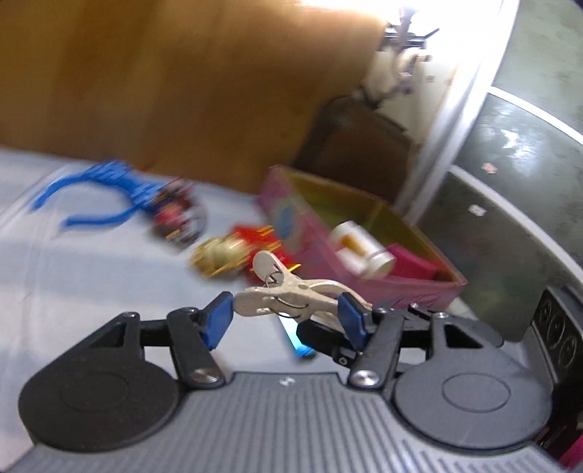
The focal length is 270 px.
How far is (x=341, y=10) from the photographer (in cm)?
38.6

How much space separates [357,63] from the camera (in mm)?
479

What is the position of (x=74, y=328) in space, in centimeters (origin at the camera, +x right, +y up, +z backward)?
(-15.9, -7.4, -14.6)

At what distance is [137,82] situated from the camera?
1.062 feet

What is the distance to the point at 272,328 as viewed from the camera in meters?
0.247

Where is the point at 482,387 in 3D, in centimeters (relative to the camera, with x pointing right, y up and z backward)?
(4.8, -3.9, -4.5)

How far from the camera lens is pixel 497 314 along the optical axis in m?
0.501

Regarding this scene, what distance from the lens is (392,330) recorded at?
0.084 m

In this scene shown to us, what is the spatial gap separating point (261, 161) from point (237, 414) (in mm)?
516

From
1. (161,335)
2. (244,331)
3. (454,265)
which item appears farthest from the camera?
(454,265)

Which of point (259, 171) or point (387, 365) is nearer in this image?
point (387, 365)

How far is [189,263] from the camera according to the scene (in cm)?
27.3

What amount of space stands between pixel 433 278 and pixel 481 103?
0.526 metres

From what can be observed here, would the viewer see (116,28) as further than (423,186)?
No

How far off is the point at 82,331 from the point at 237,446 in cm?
18.5

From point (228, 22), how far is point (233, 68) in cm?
8.5

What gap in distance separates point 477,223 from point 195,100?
70.2 centimetres

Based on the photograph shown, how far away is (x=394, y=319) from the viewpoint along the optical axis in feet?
0.304

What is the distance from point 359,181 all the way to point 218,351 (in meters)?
0.536

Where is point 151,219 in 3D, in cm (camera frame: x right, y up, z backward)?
(-16.7, 1.4, -30.4)

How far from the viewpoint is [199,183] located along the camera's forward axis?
1.502 feet

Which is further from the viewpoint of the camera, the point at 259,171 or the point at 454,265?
the point at 454,265

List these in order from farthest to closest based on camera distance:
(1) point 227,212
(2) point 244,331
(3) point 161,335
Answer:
(1) point 227,212 → (2) point 244,331 → (3) point 161,335
